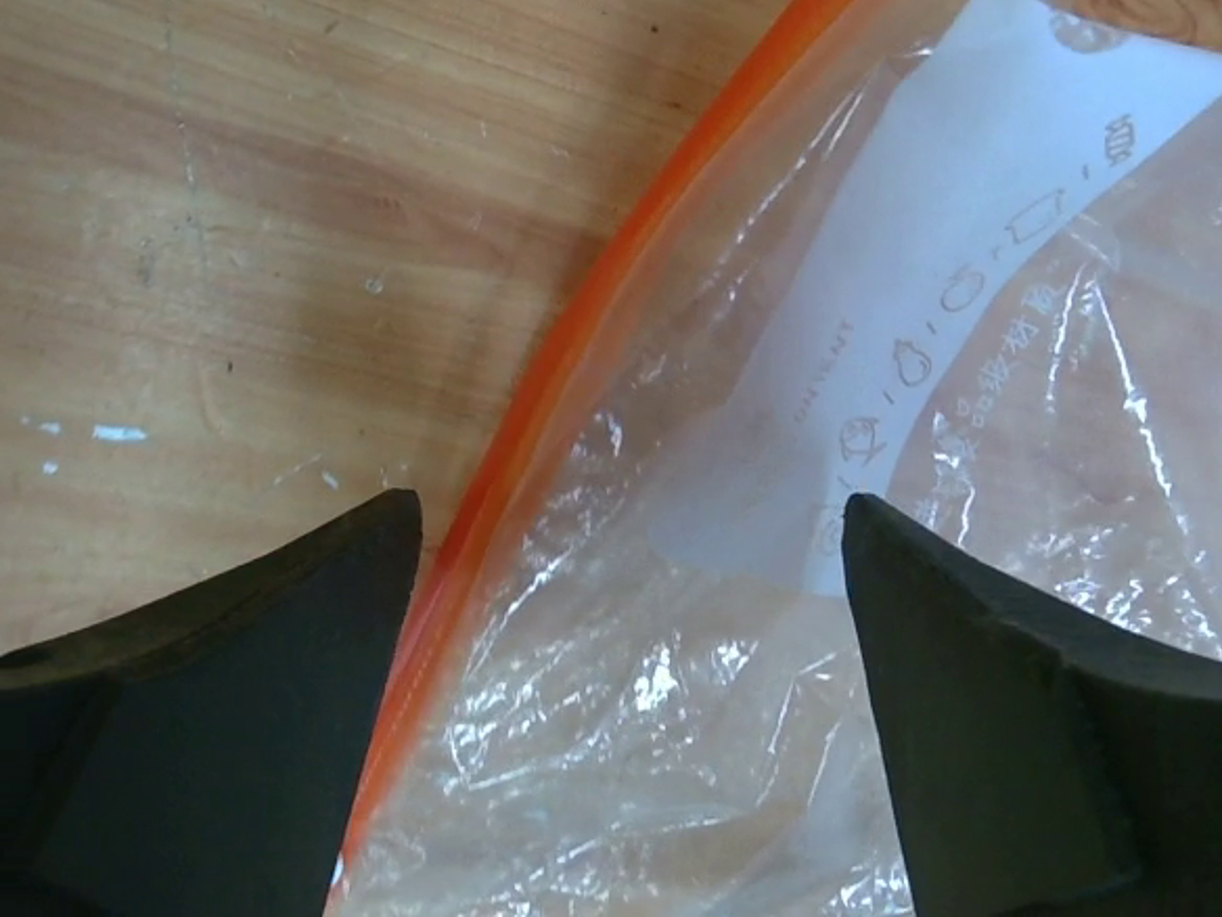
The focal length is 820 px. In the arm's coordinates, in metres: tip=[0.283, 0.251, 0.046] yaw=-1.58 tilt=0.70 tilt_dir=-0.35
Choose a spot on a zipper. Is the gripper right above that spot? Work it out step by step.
Zipper: at (547, 363)
Spot straight below the gripper: (594, 470)
Offset right in the picture ≈ -0.009 m
Offset up in the picture ≈ 0.024 m
Picture right, in the arm's axes = (cos(yaw), sin(yaw)) = (cos(-1.58), sin(-1.58)) = (-0.009, -1.000)
Picture up, in the arm's axes = (-sin(yaw), cos(yaw)) = (1.000, -0.009)
Move = offset right × picture right + offset up × picture up = -0.009 × (-0.009, -1.000) + 0.024 × (1.000, -0.009) = (0.024, 0.009) m
Goal = tip + move = (0.283, 0.251) + (0.024, 0.009) = (0.307, 0.260) m
Distance to move = √(0.024² + 0.009²) = 0.026 m
Lined up (within 0.02 m)? 0.026 ≥ 0.02, so no
